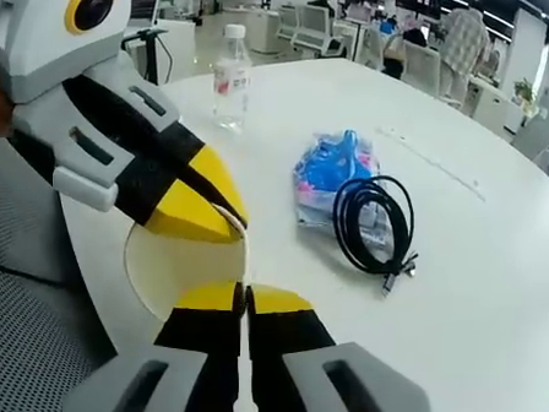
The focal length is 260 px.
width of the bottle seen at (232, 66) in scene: 56 millimeters
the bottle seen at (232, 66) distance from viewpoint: 384 millimeters
